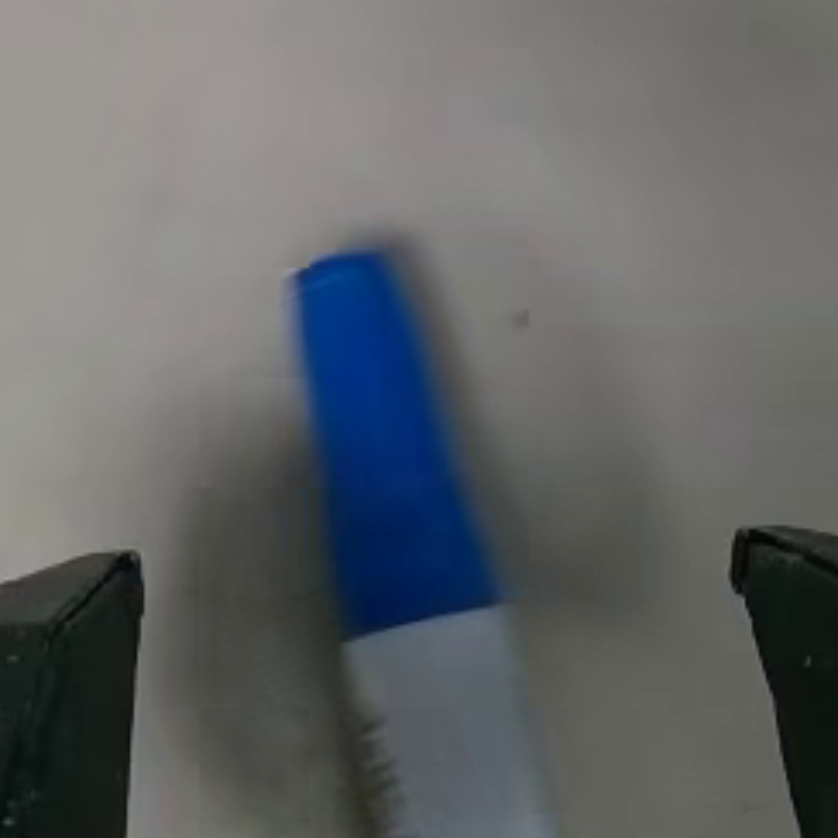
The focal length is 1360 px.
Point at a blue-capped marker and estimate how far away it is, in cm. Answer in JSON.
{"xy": [417, 602], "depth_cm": 10.7}
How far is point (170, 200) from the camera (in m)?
0.134
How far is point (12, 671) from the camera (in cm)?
7.8
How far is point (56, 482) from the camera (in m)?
0.127
